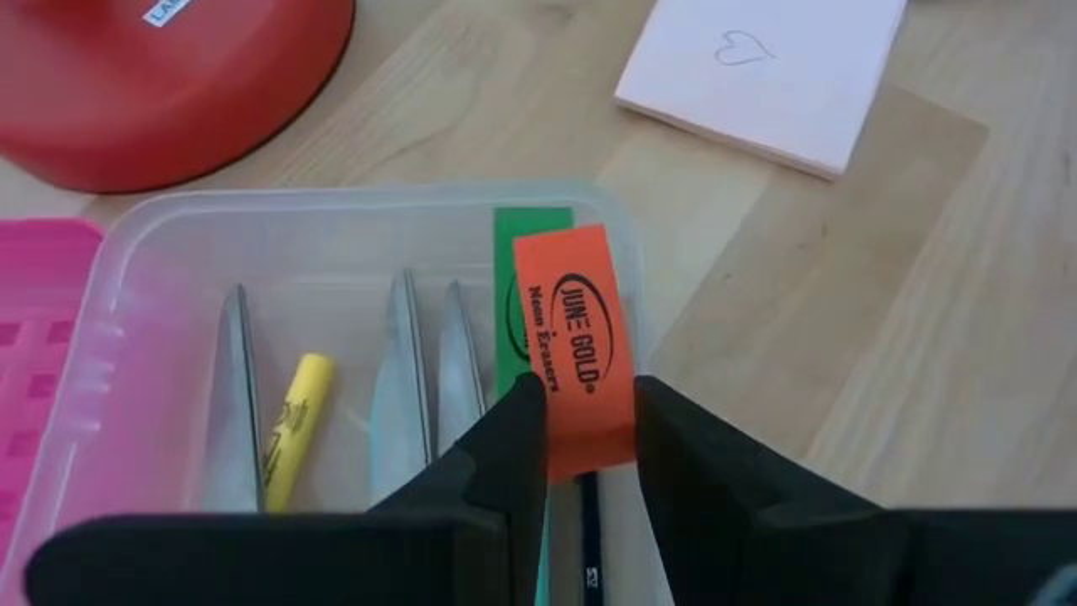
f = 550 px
The camera is separated from the orange eraser by 106 mm.
The distance between the lens and the yellow marker is 138 mm.
The actual length of the orange eraser is close to 47 mm.
The width of the orange eraser is 20 mm.
